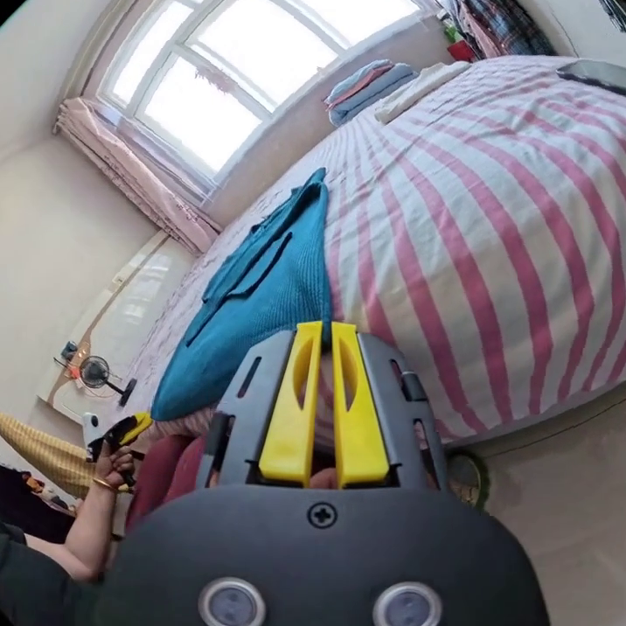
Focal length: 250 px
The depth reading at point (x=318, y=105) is 2147 millimeters.
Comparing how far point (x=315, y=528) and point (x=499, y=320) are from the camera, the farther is point (x=499, y=320).
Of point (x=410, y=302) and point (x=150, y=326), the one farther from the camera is point (x=150, y=326).
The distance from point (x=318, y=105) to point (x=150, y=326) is 3088 millimeters.
